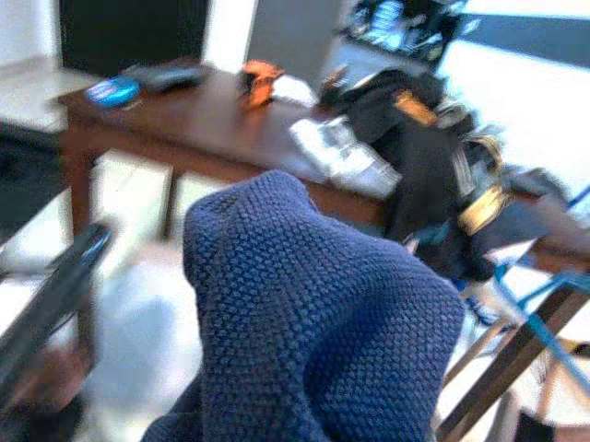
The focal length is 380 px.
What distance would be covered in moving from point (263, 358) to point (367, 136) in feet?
2.189

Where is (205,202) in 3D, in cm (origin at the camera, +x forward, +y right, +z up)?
(8.7, -2.2, 0.4)

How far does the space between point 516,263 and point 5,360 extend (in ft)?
2.452

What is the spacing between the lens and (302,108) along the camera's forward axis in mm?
930

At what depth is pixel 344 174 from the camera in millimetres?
663

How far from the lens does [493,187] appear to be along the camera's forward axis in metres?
0.667

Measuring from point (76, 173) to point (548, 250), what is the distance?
0.880m

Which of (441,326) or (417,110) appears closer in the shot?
(441,326)

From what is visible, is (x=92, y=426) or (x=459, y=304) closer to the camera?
(x=459, y=304)

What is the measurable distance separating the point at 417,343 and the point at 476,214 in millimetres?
644

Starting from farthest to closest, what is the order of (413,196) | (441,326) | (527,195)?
(527,195) > (413,196) > (441,326)

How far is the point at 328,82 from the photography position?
106.0 centimetres

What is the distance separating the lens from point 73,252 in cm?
35.6

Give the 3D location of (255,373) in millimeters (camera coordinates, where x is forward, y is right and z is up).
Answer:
(72, -8, -30)

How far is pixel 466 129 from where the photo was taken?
731 millimetres

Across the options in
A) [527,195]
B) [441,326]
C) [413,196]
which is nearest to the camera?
[441,326]

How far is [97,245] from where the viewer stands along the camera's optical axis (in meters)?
0.374

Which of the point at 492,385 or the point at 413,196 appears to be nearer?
the point at 413,196

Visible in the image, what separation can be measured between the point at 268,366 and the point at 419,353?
1.10 inches

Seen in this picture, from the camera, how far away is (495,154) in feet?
2.249

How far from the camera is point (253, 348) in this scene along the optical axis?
7.4 cm

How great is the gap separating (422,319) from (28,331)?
0.322m

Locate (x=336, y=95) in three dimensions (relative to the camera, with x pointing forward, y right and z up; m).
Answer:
(1.002, 0.103, 0.333)
